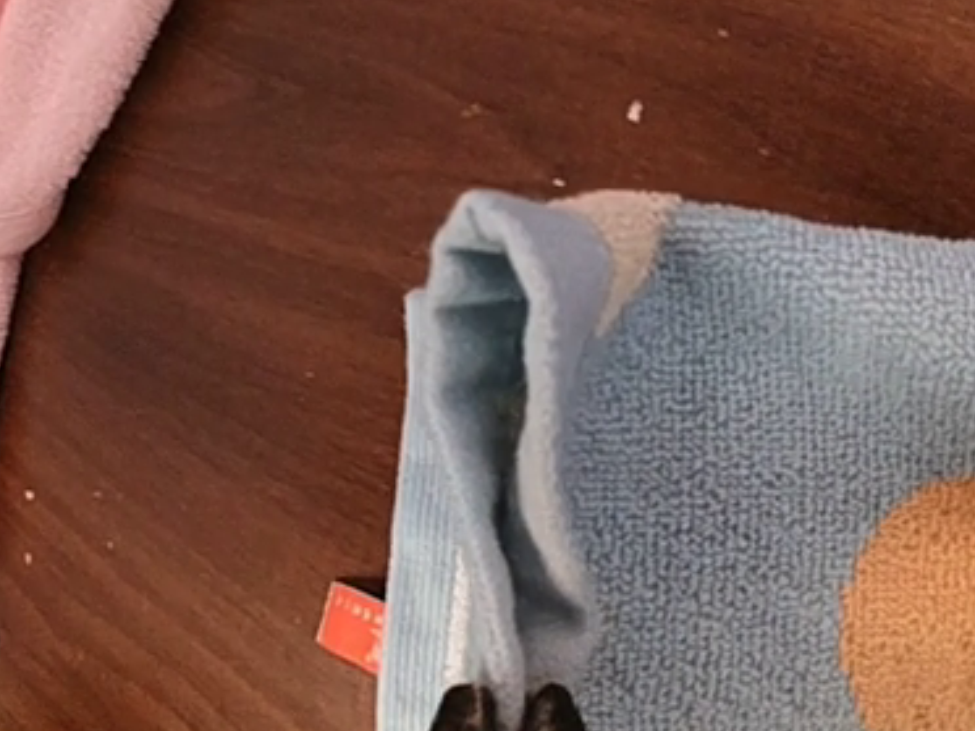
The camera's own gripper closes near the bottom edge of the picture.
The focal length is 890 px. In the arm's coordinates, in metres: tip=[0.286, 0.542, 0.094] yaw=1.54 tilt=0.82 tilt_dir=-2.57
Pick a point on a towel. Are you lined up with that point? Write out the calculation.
Towel: pixel (38, 9)
Where the gripper would land if it went straight down: (641, 654)
Gap right in the picture ≈ -0.212 m
Gap up in the picture ≈ 0.179 m
Picture right, in the arm's axes = (cos(yaw), sin(yaw)) = (cos(1.54), sin(1.54)) = (0.031, 1.000)
Picture up, in the arm's axes = (-sin(yaw), cos(yaw)) = (-1.000, 0.031)
Move = gap right · picture right + gap up · picture up = -0.212 · (0.031, 1.000) + 0.179 · (-1.000, 0.031) = (-0.186, -0.206) m
New position = tip + move = (0.286, 0.542) + (-0.186, -0.206) = (0.100, 0.336) m
Length of the move = √((-0.186)² + (-0.206)²) = 0.278 m
Lined up (within 0.02 m)? 0.278 ≥ 0.02, so no
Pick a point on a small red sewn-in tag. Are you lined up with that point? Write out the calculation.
Small red sewn-in tag: pixel (352, 630)
Where the gripper would land if it went straight down: (641, 654)
Gap right in the picture ≈ -0.085 m
Gap up in the picture ≈ -0.010 m, after correcting for the viewing angle (in raw pixels, the point is above the landing spot)
Picture right, in the arm's axes = (cos(yaw), sin(yaw)) = (cos(1.54), sin(1.54)) = (0.031, 1.000)
Picture up, in the arm's axes = (-sin(yaw), cos(yaw)) = (-1.000, 0.031)
Move = gap right · picture right + gap up · picture up = -0.085 · (0.031, 1.000) + (-0.010) · (-1.000, 0.031) = (0.007, -0.085) m
New position = tip + move = (0.286, 0.542) + (0.007, -0.085) = (0.293, 0.457) m
Length of the move = √(0.007² + (-0.085)²) = 0.085 m
Lined up (within 0.02 m)? 0.085 ≥ 0.02, so no
